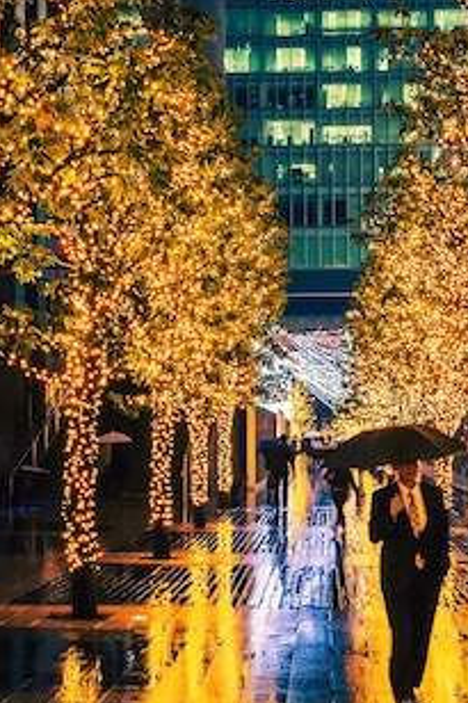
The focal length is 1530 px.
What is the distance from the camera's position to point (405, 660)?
41.4 feet

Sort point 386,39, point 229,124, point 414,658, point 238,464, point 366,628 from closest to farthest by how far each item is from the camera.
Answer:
1. point 414,658
2. point 366,628
3. point 386,39
4. point 229,124
5. point 238,464

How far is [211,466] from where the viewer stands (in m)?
53.3

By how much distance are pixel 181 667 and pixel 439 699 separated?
3.04 m

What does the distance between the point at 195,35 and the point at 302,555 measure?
16.9 metres

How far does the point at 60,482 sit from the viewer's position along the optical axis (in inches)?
2051

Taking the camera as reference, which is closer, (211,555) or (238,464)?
(211,555)

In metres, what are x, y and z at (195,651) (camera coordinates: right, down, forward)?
(-0.42, 3.25, 16.59)

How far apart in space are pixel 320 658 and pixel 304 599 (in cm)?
584

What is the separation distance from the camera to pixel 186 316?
27.2 m

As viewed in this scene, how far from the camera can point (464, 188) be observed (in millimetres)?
26415

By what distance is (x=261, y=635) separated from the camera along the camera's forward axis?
17.9 metres

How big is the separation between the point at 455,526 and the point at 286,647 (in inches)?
845

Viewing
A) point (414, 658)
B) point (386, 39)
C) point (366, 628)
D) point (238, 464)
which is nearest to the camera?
point (414, 658)

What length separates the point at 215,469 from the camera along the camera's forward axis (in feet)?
176

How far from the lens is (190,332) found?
27.9 m

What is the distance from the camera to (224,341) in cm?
3332

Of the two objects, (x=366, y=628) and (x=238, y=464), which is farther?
(x=238, y=464)

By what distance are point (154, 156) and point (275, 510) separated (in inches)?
1363

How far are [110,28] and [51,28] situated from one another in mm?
452

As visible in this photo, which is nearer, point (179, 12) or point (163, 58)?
point (163, 58)

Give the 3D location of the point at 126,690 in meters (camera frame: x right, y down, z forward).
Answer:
(-0.98, 3.11, 14.08)

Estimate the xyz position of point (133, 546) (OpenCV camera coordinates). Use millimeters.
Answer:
(-2095, 4086, 32146)
